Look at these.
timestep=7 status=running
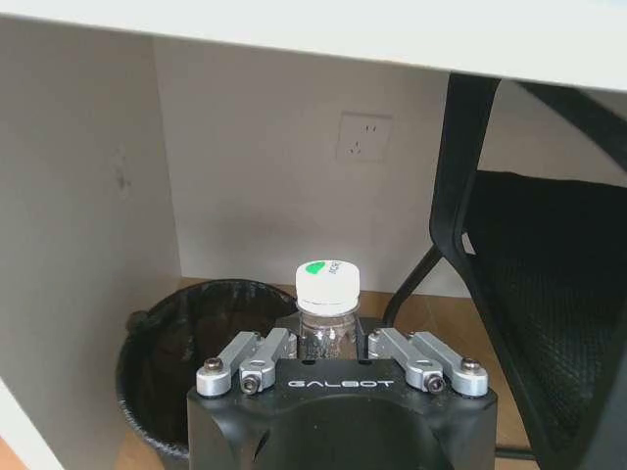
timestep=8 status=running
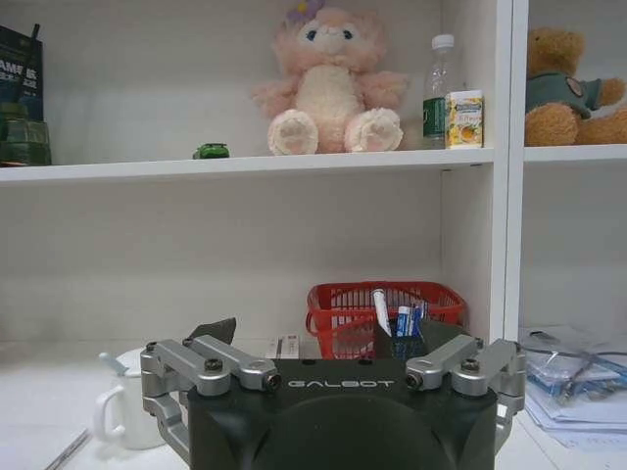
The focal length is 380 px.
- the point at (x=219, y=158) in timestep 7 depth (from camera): 724 mm.
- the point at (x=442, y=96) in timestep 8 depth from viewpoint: 570 mm.
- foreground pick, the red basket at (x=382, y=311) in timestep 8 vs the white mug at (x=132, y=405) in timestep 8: The white mug.
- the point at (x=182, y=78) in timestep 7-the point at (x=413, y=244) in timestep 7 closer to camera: The point at (x=182, y=78) in timestep 7.
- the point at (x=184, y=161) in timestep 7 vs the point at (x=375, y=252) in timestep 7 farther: The point at (x=375, y=252) in timestep 7.
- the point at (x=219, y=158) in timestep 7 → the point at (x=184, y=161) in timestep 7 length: 68 mm.
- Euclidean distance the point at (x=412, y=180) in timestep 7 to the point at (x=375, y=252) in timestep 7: 188 mm.
